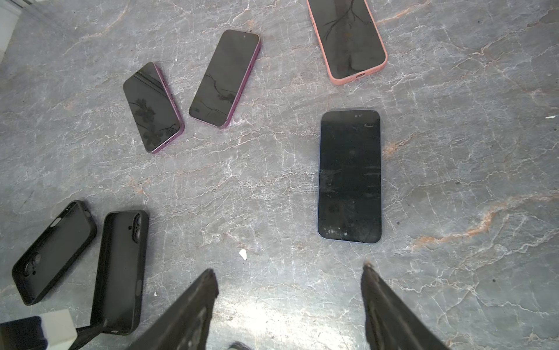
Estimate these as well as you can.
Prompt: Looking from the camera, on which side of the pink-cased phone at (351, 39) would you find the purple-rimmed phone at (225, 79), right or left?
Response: left

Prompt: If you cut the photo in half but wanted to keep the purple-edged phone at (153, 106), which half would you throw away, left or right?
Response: right

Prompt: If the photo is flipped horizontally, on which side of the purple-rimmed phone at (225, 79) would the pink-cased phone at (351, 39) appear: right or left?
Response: left

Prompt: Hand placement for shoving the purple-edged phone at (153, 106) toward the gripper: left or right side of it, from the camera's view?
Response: left

